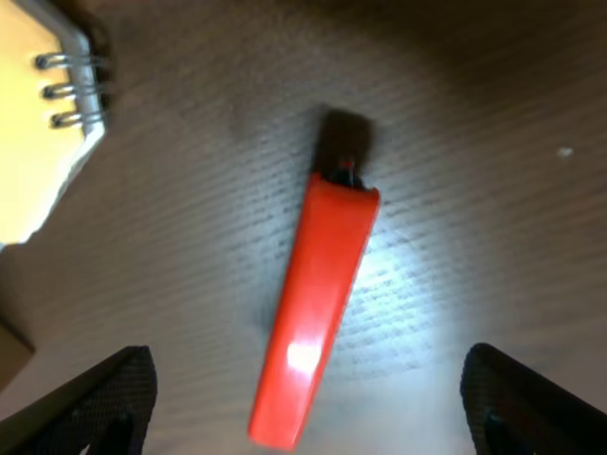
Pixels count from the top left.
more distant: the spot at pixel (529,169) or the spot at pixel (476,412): The spot at pixel (529,169).
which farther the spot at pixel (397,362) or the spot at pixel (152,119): The spot at pixel (397,362).
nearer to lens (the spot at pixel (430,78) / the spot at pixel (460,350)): The spot at pixel (430,78).
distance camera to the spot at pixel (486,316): 16.7 centimeters.
